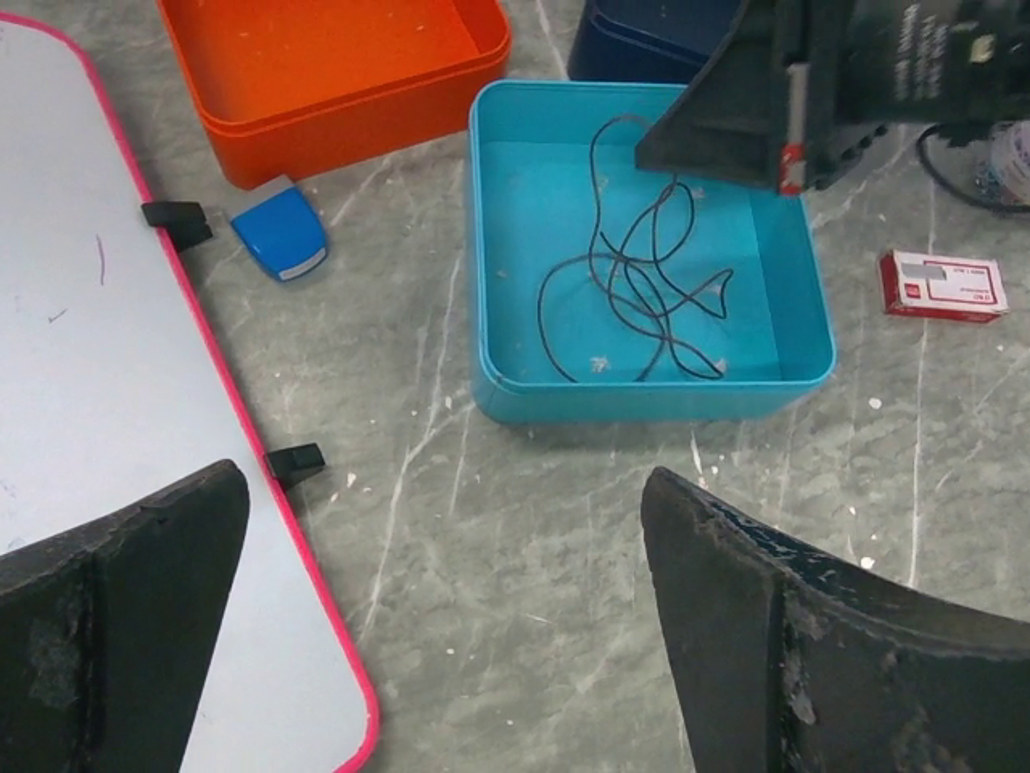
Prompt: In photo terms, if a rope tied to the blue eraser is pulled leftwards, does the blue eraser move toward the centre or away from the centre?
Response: Away from the centre

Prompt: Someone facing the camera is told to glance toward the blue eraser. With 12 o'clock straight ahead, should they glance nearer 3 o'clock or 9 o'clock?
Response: 3 o'clock

